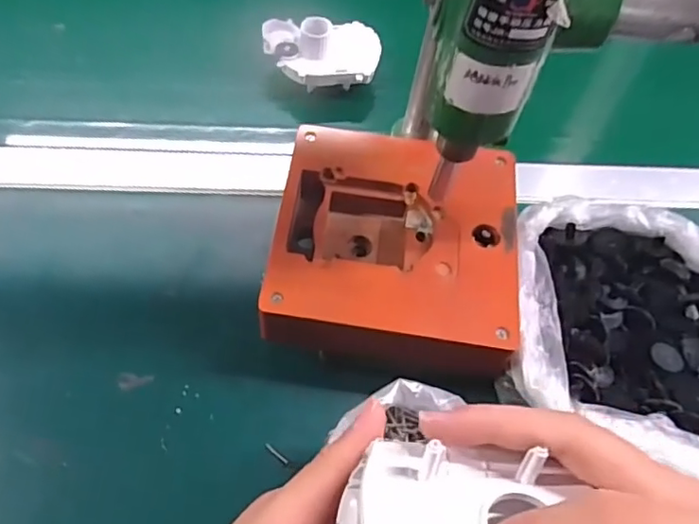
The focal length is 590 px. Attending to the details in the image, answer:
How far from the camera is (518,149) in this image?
1188 millimetres

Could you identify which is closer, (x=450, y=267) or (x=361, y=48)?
(x=450, y=267)

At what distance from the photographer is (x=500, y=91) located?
26.0cm

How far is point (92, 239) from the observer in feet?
1.46

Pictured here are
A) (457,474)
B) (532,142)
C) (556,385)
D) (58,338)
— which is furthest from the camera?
(532,142)

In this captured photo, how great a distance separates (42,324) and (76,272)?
0.159 feet

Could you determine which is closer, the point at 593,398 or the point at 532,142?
the point at 593,398

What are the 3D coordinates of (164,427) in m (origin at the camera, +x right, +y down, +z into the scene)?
(-0.119, 0.106, 0.365)

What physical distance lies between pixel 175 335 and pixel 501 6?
0.28 metres

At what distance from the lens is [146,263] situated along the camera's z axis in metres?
0.43

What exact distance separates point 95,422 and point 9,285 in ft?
0.43

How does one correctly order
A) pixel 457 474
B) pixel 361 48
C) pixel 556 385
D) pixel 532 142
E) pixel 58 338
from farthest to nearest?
pixel 532 142, pixel 361 48, pixel 58 338, pixel 556 385, pixel 457 474

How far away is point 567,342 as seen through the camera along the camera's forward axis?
366 mm

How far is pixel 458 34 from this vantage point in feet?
0.82

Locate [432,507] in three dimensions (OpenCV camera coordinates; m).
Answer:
(0.026, 0.079, 0.191)

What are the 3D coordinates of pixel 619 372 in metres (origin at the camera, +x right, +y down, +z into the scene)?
(0.169, 0.070, 0.389)

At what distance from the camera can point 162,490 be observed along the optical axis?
0.34 meters

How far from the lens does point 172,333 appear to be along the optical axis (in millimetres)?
397

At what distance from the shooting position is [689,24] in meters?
0.26

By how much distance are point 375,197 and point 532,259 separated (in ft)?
0.35

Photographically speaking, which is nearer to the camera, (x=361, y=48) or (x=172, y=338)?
(x=172, y=338)

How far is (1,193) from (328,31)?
305mm

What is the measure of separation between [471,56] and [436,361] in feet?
0.65
